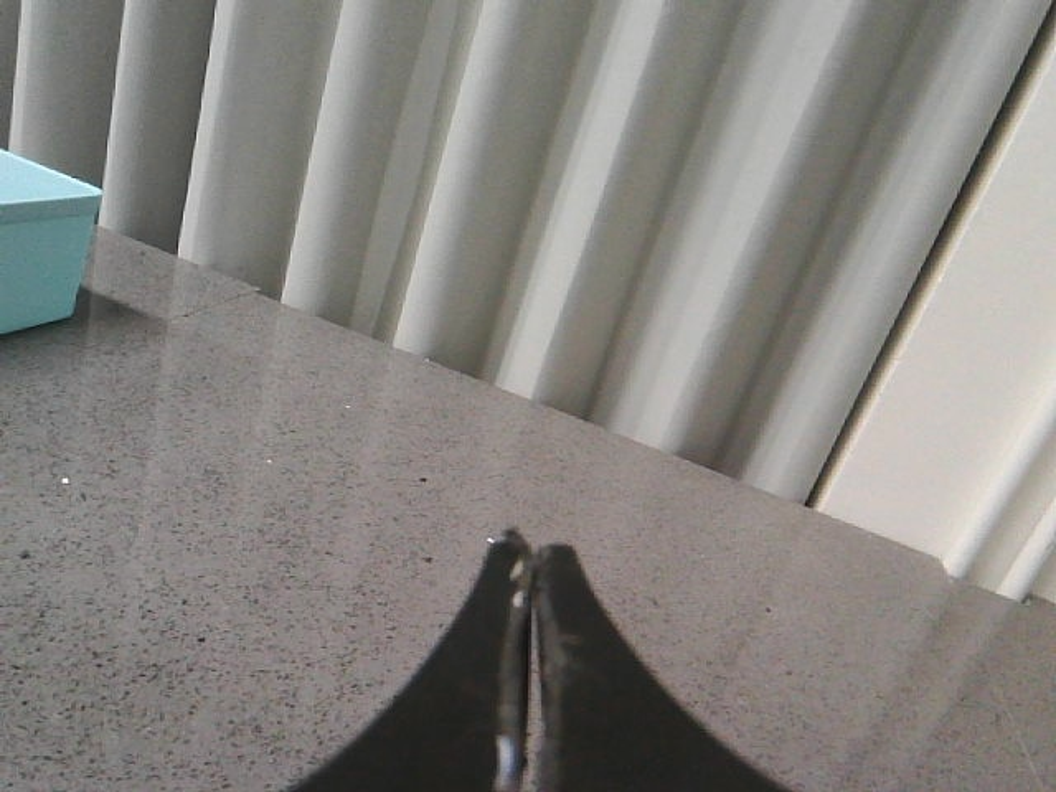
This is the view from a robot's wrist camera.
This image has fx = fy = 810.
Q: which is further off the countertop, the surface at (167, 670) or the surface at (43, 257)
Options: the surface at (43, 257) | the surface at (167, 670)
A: the surface at (43, 257)
